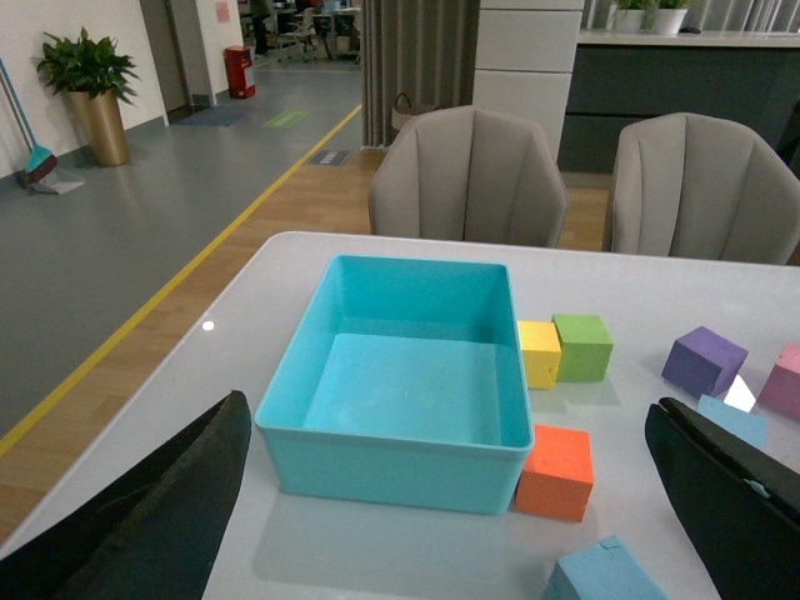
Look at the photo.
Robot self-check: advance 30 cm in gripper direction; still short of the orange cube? Nope
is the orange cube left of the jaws Nope
